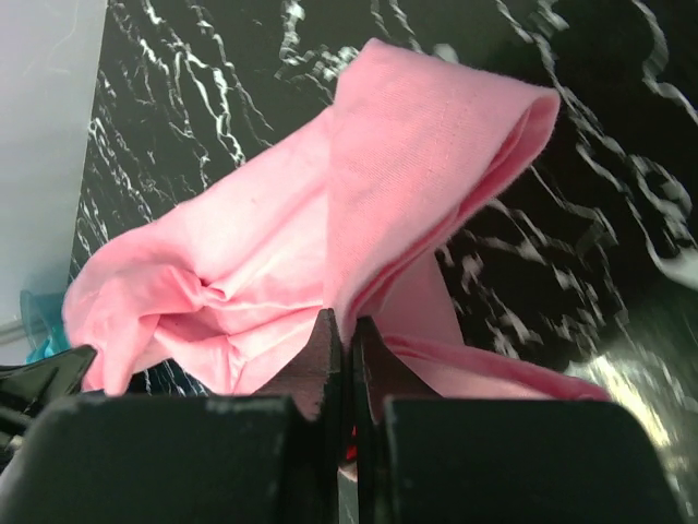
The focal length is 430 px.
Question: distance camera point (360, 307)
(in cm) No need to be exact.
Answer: Roughly 14 cm.

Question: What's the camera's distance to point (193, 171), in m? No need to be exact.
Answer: Roughly 0.40 m.

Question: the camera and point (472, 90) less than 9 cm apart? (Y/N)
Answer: N.

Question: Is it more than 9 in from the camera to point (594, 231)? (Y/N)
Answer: N.

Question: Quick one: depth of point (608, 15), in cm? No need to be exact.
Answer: Roughly 16 cm.

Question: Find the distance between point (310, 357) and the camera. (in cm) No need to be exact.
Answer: Roughly 10 cm.

